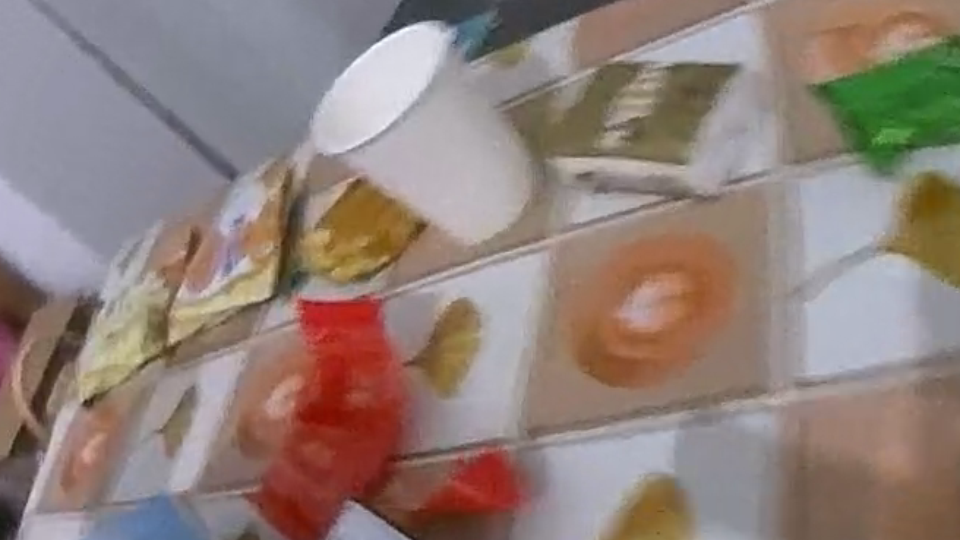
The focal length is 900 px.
Between the green packet at <946, 92> and the white paper cup at <401, 111>, the more distant from the lens is the white paper cup.
A straight line from the green packet at <946, 92> to the white paper cup at <401, 111> would be 20.2 cm long.
A grasp on the white paper cup at <401, 111> requires a jaw opening of about 5.8 cm.
